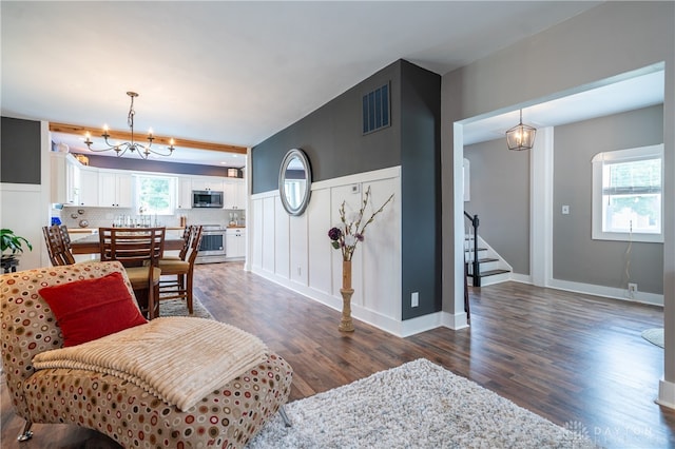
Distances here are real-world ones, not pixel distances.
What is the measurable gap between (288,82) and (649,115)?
454 centimetres

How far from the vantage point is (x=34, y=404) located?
1.42m

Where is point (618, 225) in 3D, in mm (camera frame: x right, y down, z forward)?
(3851, 7, 4281)

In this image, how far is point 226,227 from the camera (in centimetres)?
830

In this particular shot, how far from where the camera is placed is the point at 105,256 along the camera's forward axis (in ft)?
9.09

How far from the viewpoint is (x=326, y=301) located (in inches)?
155

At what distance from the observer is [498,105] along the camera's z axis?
277cm

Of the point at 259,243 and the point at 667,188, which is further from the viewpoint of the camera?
the point at 259,243

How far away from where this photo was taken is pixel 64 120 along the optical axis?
4.62 meters

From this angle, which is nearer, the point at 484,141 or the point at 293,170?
the point at 293,170

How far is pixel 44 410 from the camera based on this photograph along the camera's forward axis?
1389 mm

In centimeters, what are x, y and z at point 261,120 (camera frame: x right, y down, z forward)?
(-114, -155, 467)

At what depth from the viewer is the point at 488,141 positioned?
575 cm

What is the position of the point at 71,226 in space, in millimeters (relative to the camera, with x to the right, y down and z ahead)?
(-5846, 35, 6859)

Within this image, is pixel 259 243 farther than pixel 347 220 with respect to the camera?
Yes

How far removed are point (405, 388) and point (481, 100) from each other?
253cm

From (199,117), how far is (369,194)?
2.92m

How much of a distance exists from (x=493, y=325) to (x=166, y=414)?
3016mm

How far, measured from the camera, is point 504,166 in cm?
550

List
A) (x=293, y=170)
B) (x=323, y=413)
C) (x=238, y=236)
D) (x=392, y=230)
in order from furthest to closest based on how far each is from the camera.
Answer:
(x=238, y=236) → (x=293, y=170) → (x=392, y=230) → (x=323, y=413)

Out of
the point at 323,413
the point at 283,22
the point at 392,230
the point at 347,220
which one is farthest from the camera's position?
the point at 347,220

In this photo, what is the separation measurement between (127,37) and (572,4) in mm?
3332

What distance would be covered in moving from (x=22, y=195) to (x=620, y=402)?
688cm
